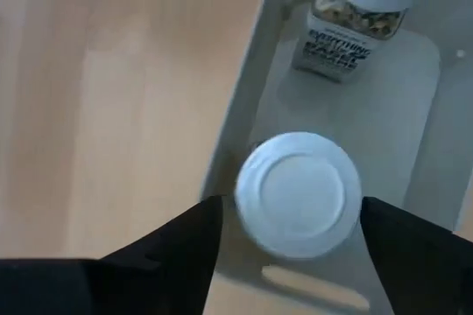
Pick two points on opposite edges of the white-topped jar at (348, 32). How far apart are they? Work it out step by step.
Physical span ≈ 3.9 cm
Edges: (306, 19), (382, 43)
Apparent span = sqrt((382 - 306)^2 + (43 - 19)^2) = 80 px
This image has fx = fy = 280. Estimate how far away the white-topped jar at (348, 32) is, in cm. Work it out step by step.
Distance = focal length * physical span / apparent span = 280 * 3.9 / 80 = 13.7 cm
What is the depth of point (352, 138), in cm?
21.0
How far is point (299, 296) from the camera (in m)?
0.20
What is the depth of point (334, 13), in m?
0.13
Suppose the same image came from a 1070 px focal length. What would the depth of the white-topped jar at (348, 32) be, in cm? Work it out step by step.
Distance = focal length * physical span / apparent span = 1070 * 3.9 / 80 = 52.2 cm
